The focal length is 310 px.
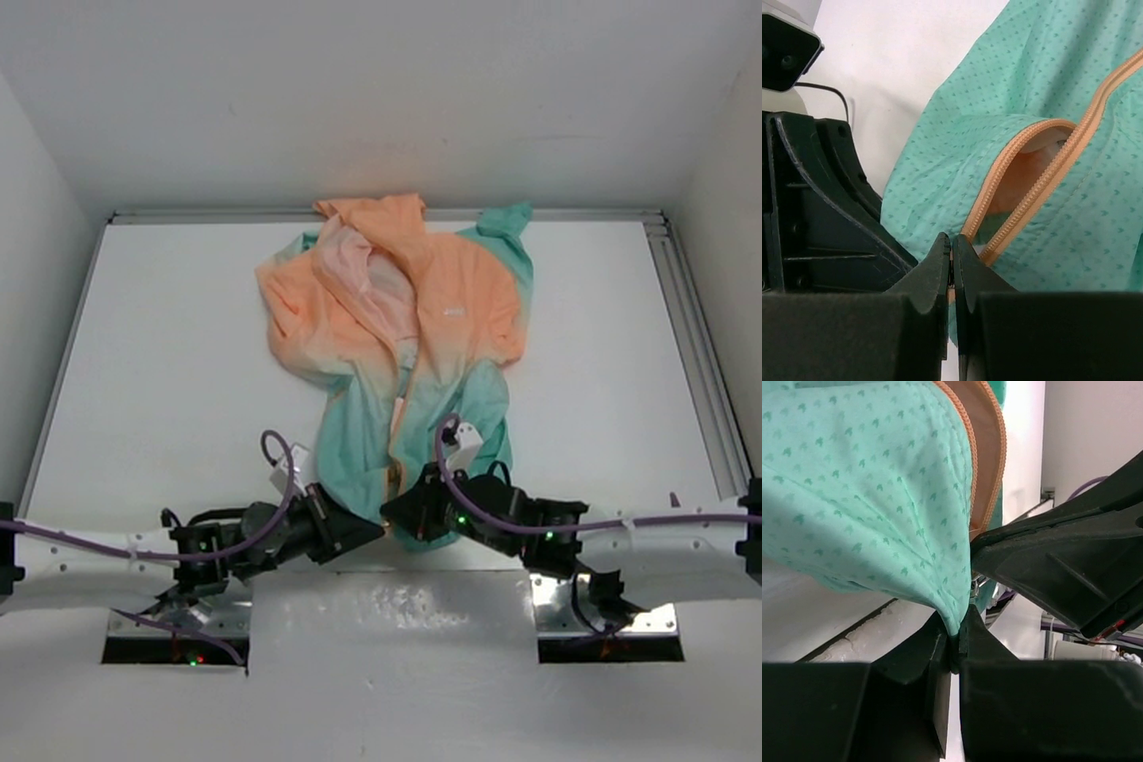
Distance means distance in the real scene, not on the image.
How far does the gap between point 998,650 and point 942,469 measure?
69 millimetres

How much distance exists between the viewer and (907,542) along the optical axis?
0.108m

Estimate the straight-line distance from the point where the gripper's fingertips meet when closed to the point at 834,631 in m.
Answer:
0.086

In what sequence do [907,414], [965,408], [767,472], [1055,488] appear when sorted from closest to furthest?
[767,472]
[907,414]
[965,408]
[1055,488]

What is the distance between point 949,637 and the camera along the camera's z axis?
11.1 centimetres

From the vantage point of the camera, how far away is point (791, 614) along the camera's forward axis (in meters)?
0.162

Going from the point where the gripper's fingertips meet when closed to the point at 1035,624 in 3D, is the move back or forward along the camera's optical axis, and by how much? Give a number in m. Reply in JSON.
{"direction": "forward", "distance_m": 0.545}

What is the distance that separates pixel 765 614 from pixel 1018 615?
0.455 metres

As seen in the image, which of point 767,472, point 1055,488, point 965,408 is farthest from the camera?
point 1055,488

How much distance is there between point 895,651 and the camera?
0.297ft

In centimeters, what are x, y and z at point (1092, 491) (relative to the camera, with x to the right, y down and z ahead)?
(7.3, -4.2, 15.8)

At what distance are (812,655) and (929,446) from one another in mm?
132

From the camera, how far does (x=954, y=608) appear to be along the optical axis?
0.113m

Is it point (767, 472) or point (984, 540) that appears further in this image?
point (984, 540)

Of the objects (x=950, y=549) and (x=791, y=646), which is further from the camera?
(x=791, y=646)

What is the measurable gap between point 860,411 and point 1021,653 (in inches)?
23.14

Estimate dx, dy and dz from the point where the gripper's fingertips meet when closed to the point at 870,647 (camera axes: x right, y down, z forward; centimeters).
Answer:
(-5.9, 3.4, 6.9)

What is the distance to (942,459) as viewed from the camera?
0.383ft

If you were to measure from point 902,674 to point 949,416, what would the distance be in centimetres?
10.1

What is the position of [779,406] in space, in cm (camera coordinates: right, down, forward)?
(-5.0, -4.8, 9.2)

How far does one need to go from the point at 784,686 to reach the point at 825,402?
0.094 metres

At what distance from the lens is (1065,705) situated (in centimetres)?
3.0

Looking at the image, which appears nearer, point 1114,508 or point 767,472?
point 767,472

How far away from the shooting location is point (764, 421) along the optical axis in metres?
0.090

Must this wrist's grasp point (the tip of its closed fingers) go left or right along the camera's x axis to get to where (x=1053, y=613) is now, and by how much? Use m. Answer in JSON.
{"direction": "right", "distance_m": 0.052}

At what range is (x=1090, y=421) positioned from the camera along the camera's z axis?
58.9 centimetres

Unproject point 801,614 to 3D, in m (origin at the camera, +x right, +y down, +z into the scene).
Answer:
(-0.080, 0.023, 0.168)
